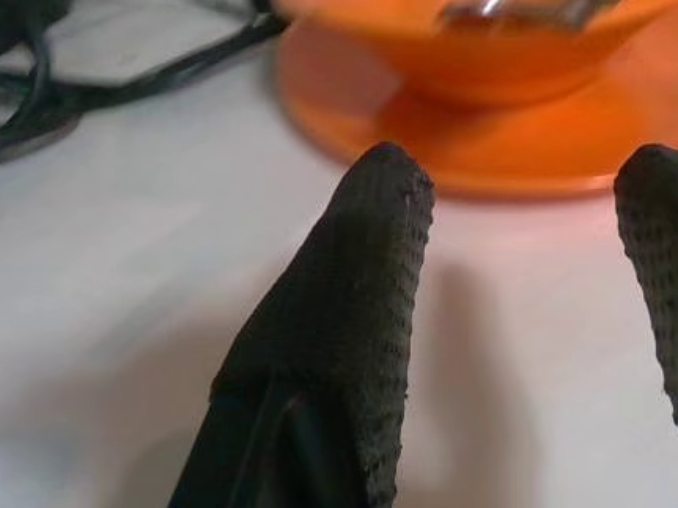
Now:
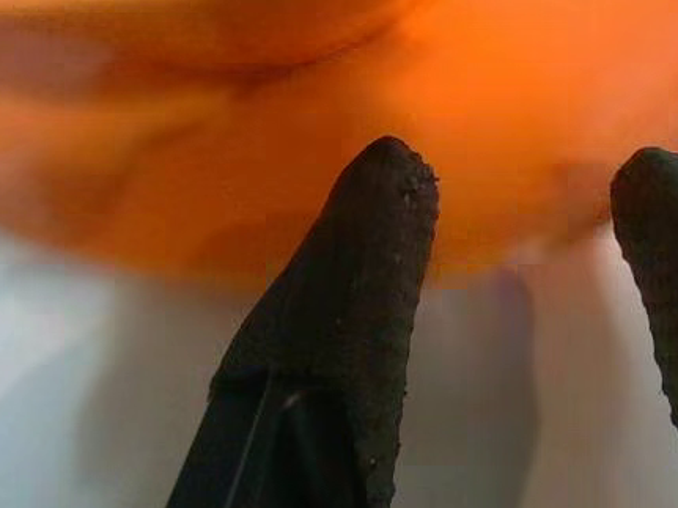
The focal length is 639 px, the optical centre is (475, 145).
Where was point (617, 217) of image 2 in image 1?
on the gripper
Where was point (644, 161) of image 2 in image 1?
on the gripper
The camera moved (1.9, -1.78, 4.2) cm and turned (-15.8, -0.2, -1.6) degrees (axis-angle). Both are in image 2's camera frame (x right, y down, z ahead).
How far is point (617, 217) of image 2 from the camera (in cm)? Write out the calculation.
Match in image 1: it moves with the camera, so can't triangulate
Depth by eye ~ 10.5 cm
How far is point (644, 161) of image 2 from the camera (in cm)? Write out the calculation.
Match in image 1: it moves with the camera, so can't triangulate
Depth by eye ~ 9.5 cm
